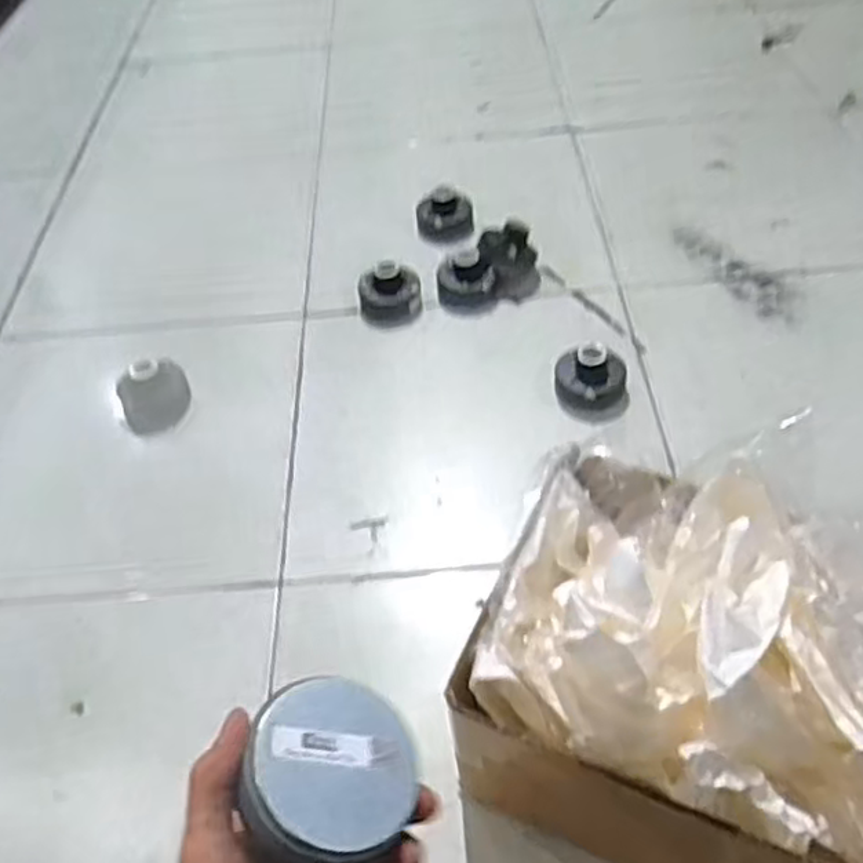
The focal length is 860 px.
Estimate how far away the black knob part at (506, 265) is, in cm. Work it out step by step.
Endpoints: (490, 227), (520, 301)
Real size: about 10.0 cm
Size in pixels = sqrt((520 - 490)^2 + (301 - 227)^2) = 80 px
Distance = focal length * real size / size in pixels = 860 * 10.0 / 80 = 107.5 cm
